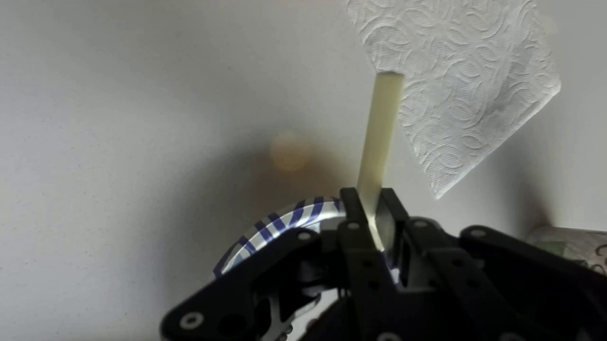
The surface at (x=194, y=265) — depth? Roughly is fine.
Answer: 20 cm.
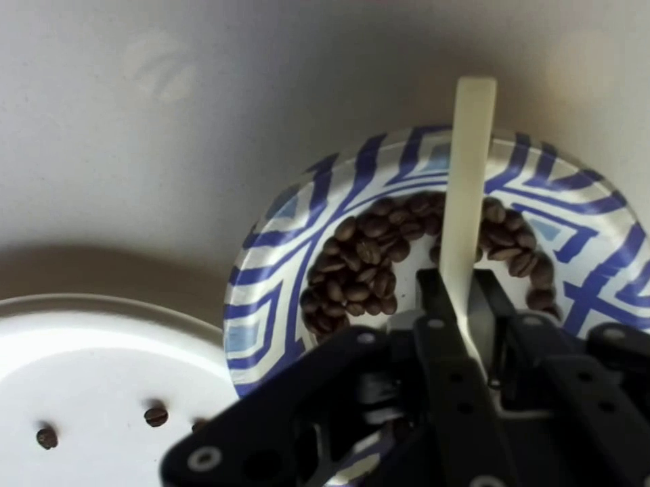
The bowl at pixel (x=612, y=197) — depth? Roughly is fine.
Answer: 14 cm.
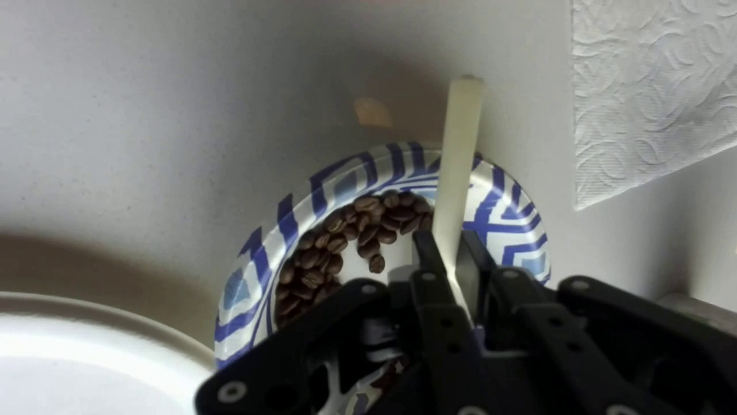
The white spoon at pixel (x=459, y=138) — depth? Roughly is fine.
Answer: 15 cm.
